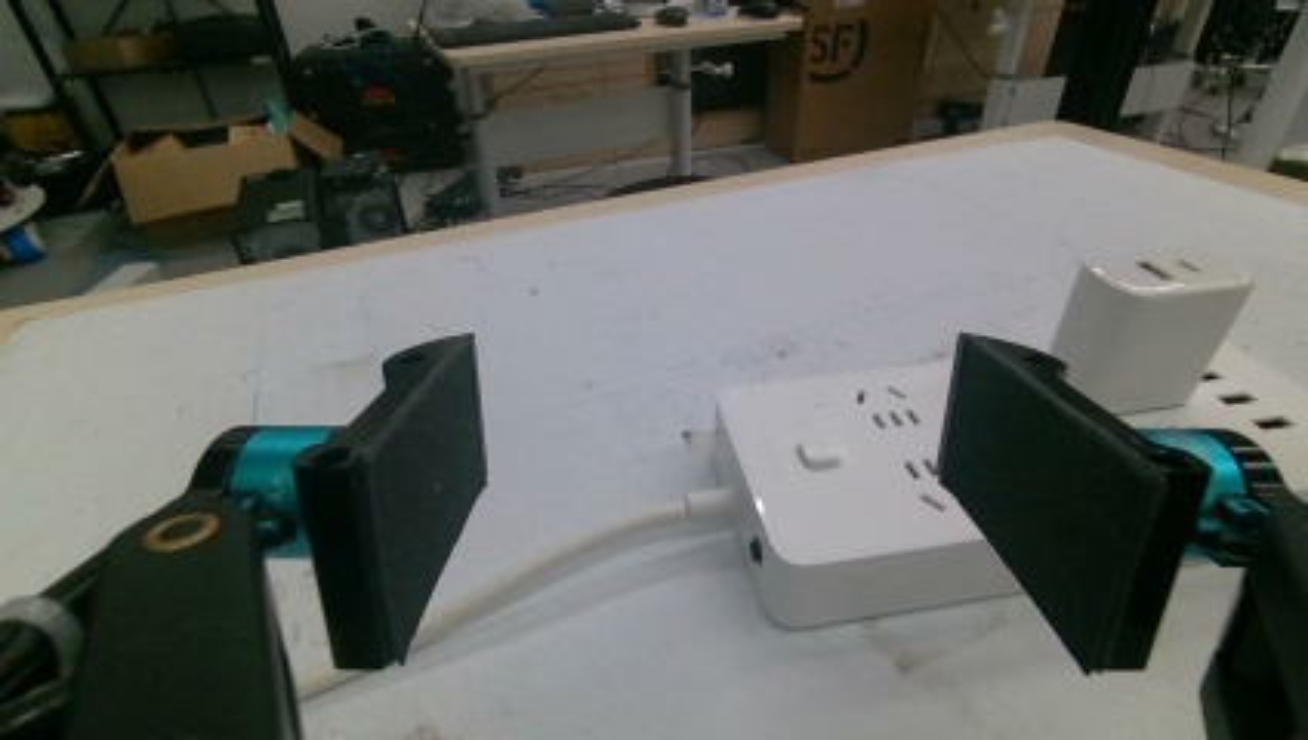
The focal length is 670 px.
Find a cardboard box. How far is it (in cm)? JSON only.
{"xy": [846, 66], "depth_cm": 248.0}
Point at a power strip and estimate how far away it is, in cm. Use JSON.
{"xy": [865, 547], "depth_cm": 19.1}
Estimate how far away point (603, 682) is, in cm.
19.1
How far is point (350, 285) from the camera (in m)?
0.40
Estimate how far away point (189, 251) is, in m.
2.09
